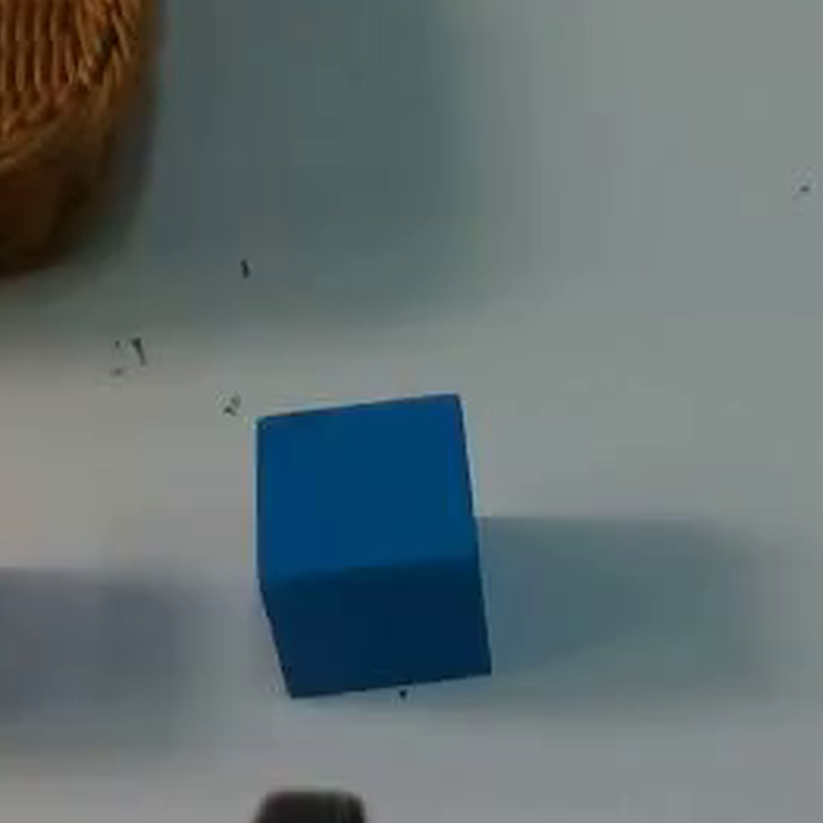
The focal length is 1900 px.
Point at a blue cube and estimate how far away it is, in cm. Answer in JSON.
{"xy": [370, 542], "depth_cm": 43.4}
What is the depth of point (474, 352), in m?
0.539
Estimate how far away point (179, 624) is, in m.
0.486
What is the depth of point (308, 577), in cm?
43.1
